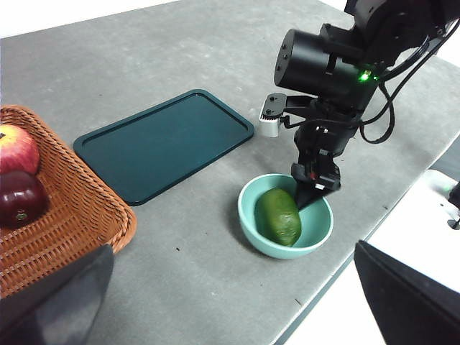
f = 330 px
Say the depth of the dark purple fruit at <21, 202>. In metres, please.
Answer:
0.370
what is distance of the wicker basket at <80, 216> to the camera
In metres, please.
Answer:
0.414
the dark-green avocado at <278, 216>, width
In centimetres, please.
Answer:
4.5
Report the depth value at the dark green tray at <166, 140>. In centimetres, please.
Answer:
54.3
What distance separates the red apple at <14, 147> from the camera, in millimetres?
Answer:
399
